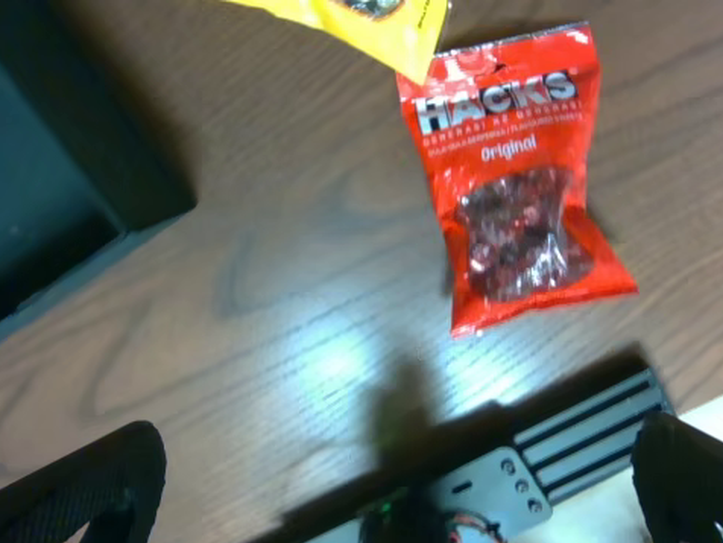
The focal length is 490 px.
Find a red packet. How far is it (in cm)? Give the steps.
Position in the image: (498, 113)
Endpoints: (491, 42), (549, 307)
Size in the image = sqrt((549 - 491)^2 + (307 - 42)^2) = 271 px
Actual size: about 15.1 cm
Depth = focal length * actual size / size in the image = 490 * 15.1 / 271 = 27.3 cm
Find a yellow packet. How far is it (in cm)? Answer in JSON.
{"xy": [388, 28], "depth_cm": 25.6}
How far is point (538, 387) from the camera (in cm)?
34.3
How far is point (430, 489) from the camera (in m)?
0.338
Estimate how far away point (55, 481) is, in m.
0.070
